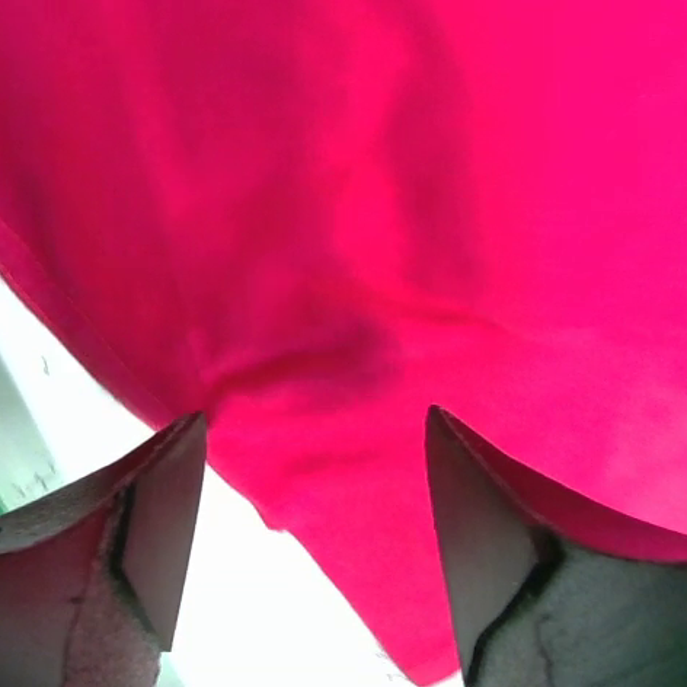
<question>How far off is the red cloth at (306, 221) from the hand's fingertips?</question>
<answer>~51 mm</answer>
